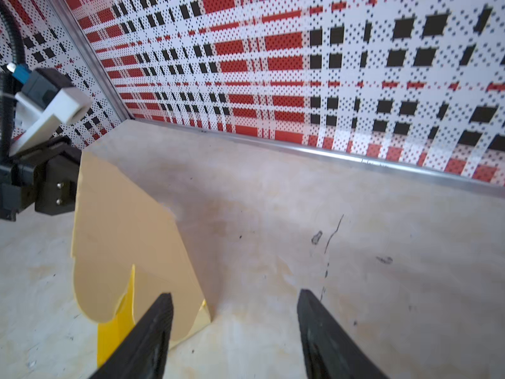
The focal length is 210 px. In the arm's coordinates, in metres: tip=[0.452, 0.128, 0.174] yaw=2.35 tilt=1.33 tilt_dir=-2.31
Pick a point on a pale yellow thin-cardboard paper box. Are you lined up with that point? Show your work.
Pale yellow thin-cardboard paper box: at (115, 249)
Going straight down, the gripper lands at: (267, 378)
Offset right in the image ≈ -0.091 m
Offset up in the image ≈ 0.053 m
Image right, in the arm's axes = (cos(yaw), sin(yaw)) = (cos(2.35), sin(2.35)) = (-0.703, 0.711)
Image up, in the arm's axes = (-sin(yaw), cos(yaw)) = (-0.711, -0.703)
Move = offset right × image right + offset up × image up = -0.091 × (-0.703, 0.711) + 0.053 × (-0.711, -0.703) = (0.026, -0.102) m
Target = tip + move = (0.452, 0.128) + (0.026, -0.102) = (0.478, 0.026) m
Length of the move = √(0.026² + (-0.102)²) = 0.105 m
Lined up (within 0.02 m)? 0.105 ≥ 0.02, so no
